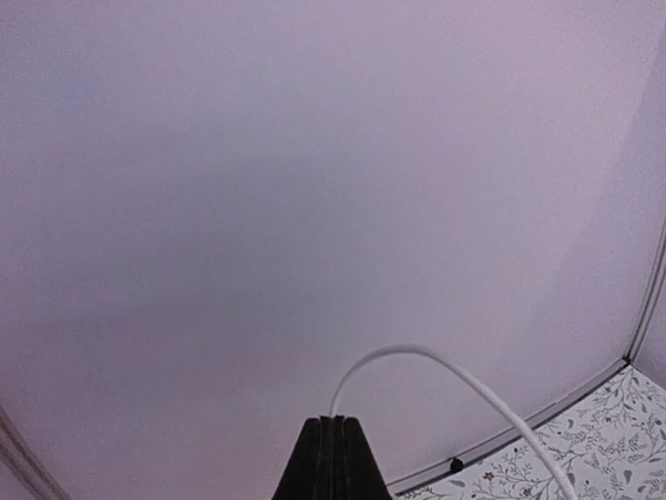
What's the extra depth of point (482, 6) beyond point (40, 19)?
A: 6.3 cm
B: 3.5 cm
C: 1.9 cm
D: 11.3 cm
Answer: D
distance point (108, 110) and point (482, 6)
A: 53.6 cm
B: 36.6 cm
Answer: B
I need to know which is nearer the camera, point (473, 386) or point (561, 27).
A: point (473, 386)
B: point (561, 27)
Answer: B
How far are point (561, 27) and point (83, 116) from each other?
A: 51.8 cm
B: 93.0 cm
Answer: A
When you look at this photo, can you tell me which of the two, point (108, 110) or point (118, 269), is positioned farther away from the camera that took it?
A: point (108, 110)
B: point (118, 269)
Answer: B
